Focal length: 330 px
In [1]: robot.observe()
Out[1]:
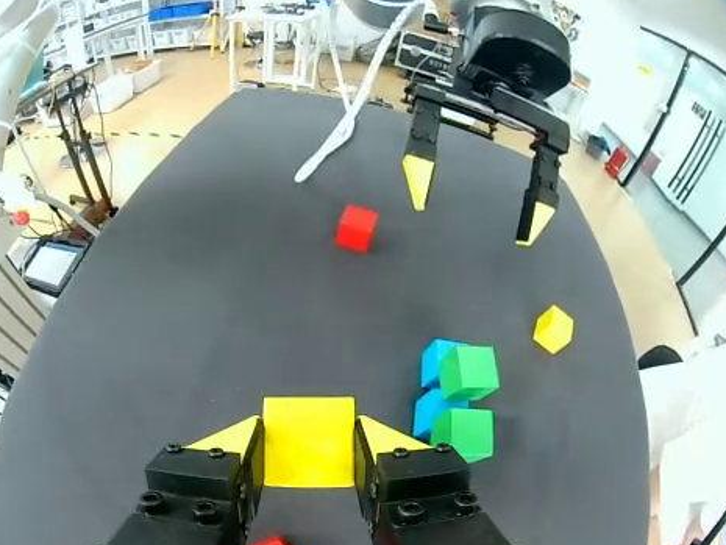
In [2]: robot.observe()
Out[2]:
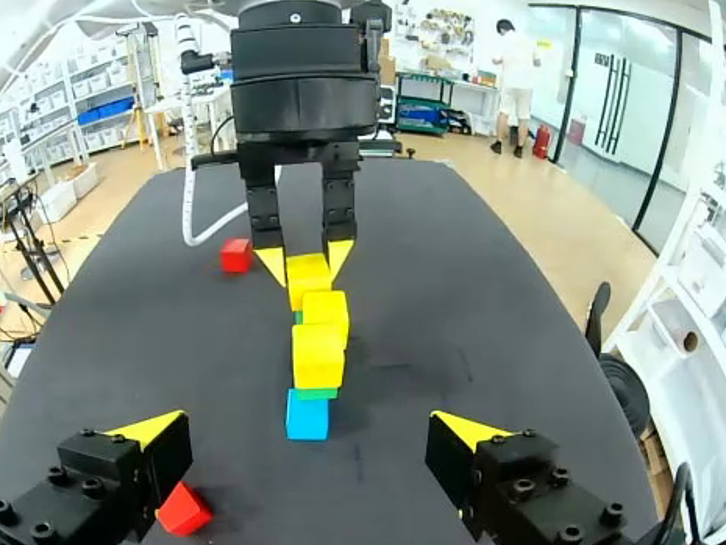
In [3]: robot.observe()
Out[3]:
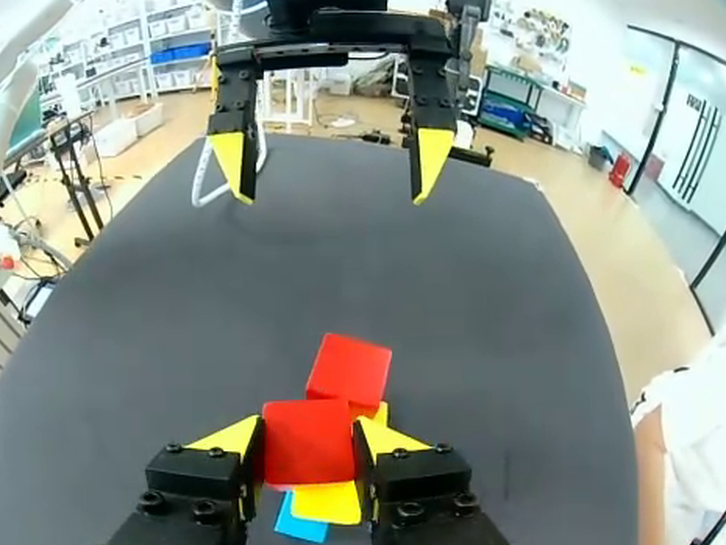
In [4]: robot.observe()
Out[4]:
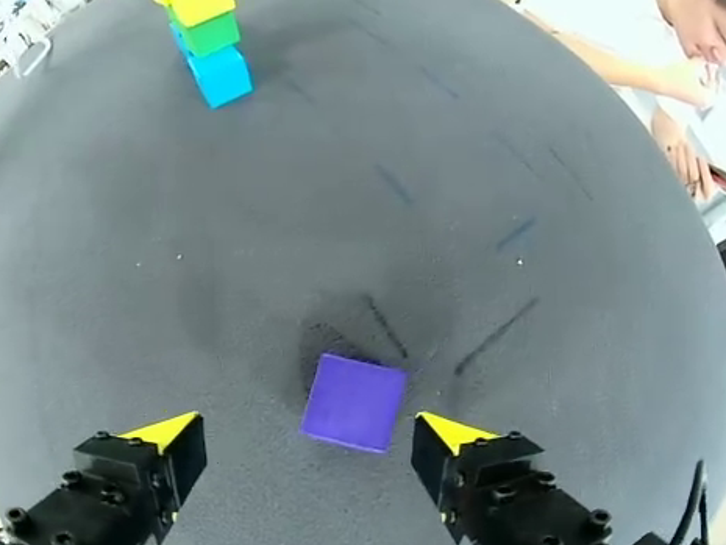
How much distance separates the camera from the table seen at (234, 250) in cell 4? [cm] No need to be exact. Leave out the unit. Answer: 15
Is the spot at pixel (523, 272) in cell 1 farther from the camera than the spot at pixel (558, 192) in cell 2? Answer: no
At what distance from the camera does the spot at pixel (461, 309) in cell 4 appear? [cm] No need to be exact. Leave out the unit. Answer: 15
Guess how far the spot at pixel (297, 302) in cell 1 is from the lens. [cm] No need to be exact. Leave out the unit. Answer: 27
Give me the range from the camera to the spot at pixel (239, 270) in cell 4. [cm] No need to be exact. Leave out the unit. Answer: 15
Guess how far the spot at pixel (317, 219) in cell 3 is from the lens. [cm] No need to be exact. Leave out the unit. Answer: 40
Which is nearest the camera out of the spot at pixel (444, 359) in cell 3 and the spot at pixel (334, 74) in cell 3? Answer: spot at pixel (444, 359) in cell 3
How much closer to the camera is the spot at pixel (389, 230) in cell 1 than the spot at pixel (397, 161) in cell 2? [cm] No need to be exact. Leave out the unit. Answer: 35
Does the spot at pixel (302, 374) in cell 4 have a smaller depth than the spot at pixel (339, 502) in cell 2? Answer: yes
